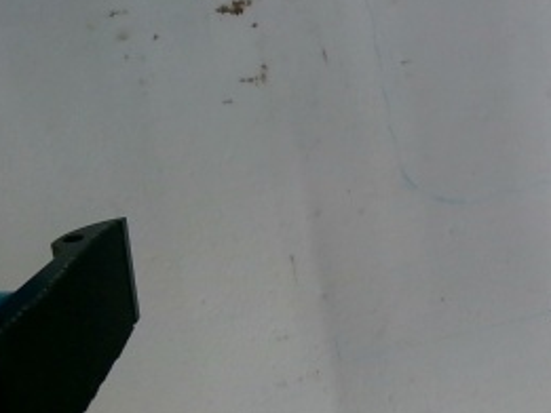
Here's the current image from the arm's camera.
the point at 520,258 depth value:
24 cm
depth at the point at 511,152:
23 cm
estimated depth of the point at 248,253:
24 cm
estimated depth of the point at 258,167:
23 cm
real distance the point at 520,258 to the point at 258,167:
15 cm
